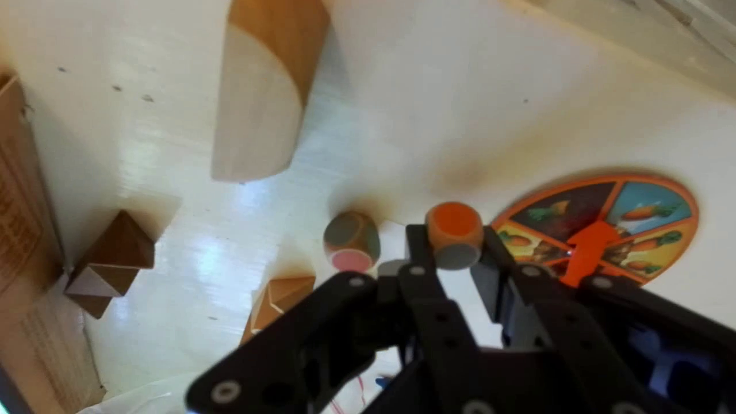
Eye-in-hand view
The small rounded wooden die has a width of 19mm.
From the viewpoint of this photo, the small rounded wooden die is 150mm away.
The depth of the round spinner disc is 165mm.
